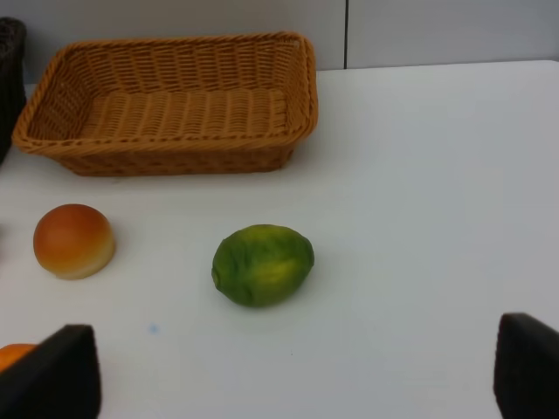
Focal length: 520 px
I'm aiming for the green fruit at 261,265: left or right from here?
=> Left.
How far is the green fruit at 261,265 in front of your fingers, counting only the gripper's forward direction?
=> 25.4 cm.
